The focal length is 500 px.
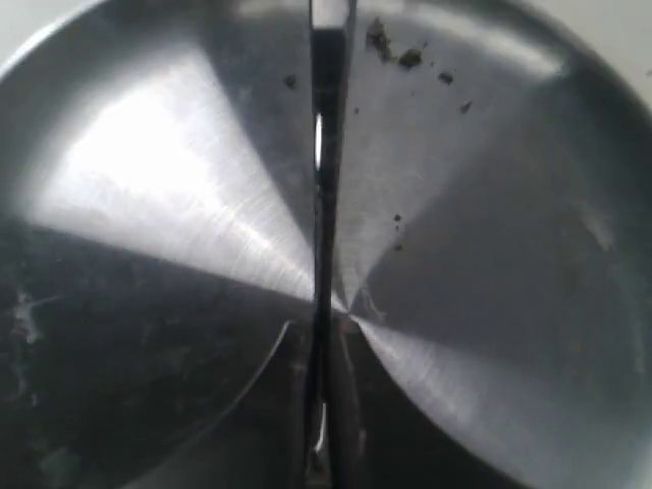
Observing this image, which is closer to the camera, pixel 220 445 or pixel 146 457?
pixel 220 445

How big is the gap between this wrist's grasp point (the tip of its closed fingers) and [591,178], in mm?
132

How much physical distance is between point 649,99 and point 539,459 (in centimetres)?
14.9

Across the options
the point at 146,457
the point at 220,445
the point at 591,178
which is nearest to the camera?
the point at 220,445

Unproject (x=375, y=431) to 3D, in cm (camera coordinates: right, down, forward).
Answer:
(0.7, 3.0, 7.3)

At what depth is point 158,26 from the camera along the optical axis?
0.573ft

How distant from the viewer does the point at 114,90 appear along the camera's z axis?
17.0 centimetres

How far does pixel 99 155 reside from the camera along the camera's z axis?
0.166 metres

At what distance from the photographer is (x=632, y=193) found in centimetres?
18.8

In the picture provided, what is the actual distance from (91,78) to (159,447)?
120 millimetres

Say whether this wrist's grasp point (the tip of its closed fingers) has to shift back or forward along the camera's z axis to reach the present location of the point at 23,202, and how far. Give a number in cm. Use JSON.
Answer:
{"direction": "forward", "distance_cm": 3.8}

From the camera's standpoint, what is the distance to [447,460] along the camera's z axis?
6.5cm

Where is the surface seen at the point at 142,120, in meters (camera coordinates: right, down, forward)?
(-0.062, -0.035, 0.170)

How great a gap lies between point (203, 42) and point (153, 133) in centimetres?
3.8

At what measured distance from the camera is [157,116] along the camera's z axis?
0.562 ft

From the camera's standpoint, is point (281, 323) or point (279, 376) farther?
point (281, 323)

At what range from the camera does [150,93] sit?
0.172 meters

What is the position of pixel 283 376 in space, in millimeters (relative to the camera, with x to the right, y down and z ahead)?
(-7, 27, 89)

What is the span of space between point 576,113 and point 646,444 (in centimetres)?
11.9

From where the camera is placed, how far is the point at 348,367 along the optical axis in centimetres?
9.3

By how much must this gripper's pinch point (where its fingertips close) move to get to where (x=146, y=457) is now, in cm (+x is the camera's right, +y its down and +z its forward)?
(-5.2, 3.7, 3.0)

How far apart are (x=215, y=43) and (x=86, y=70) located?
1.73 inches

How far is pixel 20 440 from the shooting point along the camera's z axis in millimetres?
147

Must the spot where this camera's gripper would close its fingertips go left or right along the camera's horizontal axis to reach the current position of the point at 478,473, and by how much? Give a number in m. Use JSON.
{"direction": "right", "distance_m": 0.020}

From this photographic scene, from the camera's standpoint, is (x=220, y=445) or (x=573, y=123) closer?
(x=220, y=445)

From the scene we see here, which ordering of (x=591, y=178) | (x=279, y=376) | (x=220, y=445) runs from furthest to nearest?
1. (x=591, y=178)
2. (x=279, y=376)
3. (x=220, y=445)

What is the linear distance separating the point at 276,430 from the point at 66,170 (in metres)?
0.127
